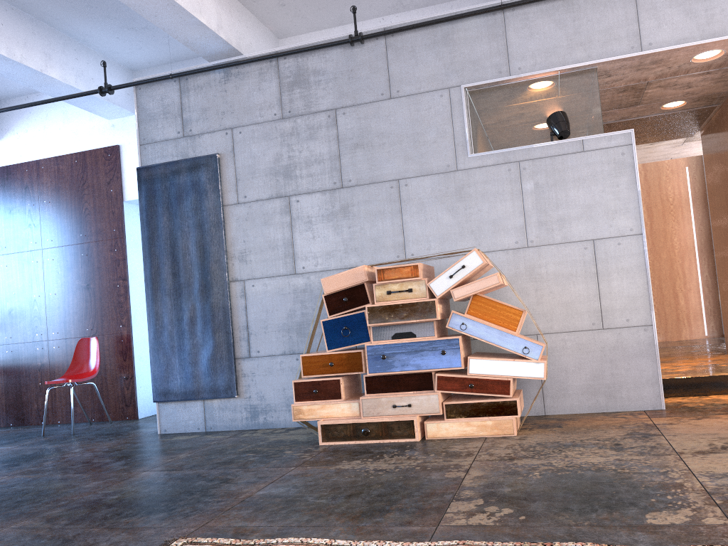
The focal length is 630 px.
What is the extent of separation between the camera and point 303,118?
219 inches

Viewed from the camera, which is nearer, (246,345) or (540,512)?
(540,512)

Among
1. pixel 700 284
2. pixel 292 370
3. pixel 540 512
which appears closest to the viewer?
pixel 540 512

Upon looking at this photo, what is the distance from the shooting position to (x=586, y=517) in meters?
2.53

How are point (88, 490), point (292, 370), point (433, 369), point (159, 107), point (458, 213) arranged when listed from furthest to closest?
point (159, 107) → point (292, 370) → point (458, 213) → point (433, 369) → point (88, 490)

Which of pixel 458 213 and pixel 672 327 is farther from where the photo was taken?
pixel 672 327

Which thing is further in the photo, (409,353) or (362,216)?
(362,216)

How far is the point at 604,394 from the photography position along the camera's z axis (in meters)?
4.84

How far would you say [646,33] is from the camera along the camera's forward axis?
483cm

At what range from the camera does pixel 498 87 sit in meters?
5.22

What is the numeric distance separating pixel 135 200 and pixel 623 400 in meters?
5.64

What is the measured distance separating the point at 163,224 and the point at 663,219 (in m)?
7.09

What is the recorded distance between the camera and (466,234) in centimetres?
514

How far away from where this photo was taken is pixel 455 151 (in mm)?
5203

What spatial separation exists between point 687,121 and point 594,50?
2.51m

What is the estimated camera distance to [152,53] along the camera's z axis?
6.83 meters

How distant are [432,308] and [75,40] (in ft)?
15.8

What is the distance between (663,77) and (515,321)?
2744 millimetres

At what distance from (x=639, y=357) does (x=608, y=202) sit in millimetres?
1204

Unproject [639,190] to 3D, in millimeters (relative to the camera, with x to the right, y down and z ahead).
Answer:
(1898, -737, 4806)

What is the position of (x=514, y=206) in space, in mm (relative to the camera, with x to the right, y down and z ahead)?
(991, -644, 5052)

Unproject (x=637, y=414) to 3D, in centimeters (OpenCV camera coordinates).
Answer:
(180, 94, 461)

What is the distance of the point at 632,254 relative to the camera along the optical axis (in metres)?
4.81
